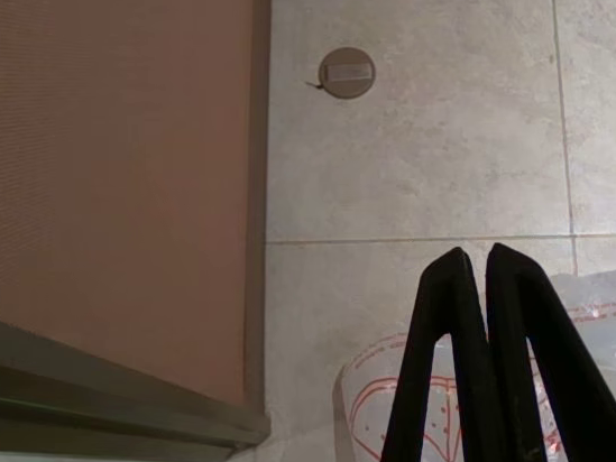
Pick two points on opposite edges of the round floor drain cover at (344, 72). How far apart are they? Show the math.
Actual size ~ 5.6 cm
Endpoints: (319, 72), (374, 72)
Size in pixels = 374 - 319 = 55 px
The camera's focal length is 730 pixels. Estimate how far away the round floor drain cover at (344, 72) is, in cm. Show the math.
Distance from the camera = focal length * actual size / size in pixels = 730 * 5.6 / 55 = 74.3 cm
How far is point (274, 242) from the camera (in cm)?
69.6
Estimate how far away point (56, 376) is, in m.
0.28
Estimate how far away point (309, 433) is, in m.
0.65
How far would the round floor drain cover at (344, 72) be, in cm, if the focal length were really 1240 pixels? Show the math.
Distance from the camera = focal length * actual size / size in pixels = 1240 * 5.6 / 55 = 126.3 cm
